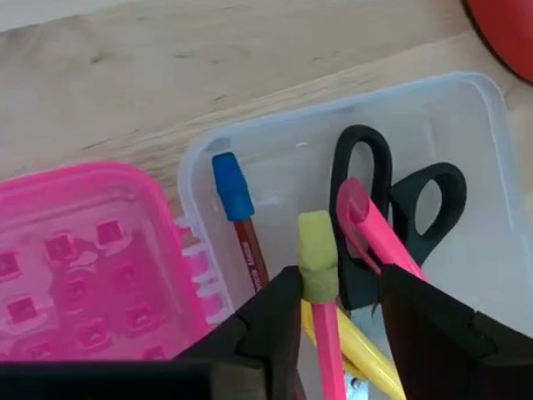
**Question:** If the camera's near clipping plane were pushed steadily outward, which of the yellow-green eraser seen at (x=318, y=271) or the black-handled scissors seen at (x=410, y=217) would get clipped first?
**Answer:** the yellow-green eraser

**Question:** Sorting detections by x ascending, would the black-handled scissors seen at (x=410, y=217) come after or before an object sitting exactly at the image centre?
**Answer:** after

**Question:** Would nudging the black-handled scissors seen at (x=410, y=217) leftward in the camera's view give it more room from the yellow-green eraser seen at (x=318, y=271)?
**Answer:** no

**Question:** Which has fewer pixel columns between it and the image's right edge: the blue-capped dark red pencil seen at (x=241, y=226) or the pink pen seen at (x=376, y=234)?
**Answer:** the pink pen

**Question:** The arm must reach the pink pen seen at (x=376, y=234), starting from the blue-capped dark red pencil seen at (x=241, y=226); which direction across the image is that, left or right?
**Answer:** right

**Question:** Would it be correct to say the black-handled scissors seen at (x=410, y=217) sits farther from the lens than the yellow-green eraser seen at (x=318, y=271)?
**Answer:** yes

